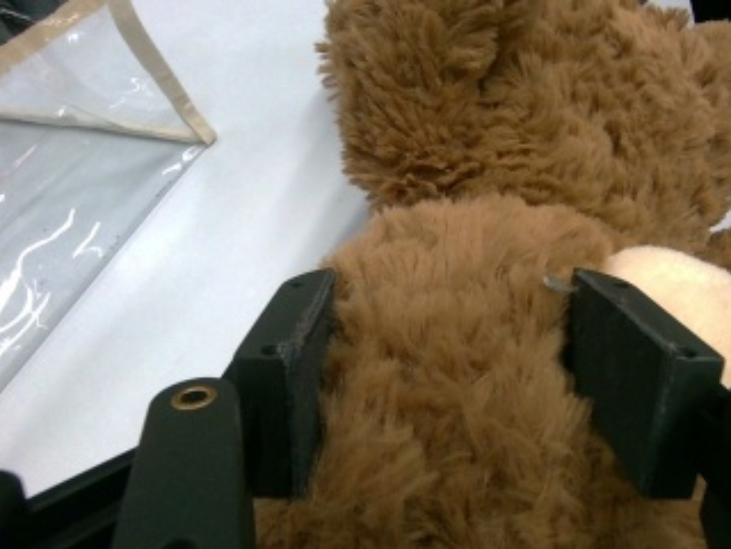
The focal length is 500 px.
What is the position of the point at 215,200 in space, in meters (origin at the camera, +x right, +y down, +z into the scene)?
(-0.082, -0.041, 0.281)

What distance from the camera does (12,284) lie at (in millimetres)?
258

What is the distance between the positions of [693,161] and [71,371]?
10.03 inches

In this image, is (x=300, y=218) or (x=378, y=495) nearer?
(x=378, y=495)

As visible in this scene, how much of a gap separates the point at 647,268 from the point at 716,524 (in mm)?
54

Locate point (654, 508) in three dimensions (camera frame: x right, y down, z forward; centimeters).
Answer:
(4.8, 3.9, 7.8)

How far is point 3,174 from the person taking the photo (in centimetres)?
31.4

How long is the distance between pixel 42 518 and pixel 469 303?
0.07 meters

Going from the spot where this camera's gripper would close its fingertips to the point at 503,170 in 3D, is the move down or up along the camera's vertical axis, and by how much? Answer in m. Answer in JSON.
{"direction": "up", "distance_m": 0.041}

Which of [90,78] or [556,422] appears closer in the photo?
[556,422]

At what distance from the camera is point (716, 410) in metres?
0.07

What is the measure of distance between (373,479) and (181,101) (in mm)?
268

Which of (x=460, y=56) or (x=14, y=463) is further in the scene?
(x=14, y=463)

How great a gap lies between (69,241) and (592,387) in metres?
0.27

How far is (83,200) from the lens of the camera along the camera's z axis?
0.29 meters

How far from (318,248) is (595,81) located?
145 millimetres

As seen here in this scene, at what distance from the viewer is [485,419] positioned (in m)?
0.09

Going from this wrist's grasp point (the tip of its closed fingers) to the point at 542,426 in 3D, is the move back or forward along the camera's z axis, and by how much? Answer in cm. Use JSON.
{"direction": "back", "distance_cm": 2.6}

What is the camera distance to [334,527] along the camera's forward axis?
0.08m

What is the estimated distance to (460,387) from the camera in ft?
0.29

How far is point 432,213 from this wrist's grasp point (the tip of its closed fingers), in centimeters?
2.9

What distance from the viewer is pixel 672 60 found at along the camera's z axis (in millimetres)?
156

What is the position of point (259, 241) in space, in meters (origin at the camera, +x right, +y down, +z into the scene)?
(-0.053, -0.017, 0.258)

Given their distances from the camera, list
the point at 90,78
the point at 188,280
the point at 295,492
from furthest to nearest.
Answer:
1. the point at 90,78
2. the point at 188,280
3. the point at 295,492

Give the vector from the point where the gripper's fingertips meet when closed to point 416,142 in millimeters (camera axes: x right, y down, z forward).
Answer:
(-2, -51, 53)

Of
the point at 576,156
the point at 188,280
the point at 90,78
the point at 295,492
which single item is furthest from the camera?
the point at 90,78

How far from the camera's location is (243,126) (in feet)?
1.06
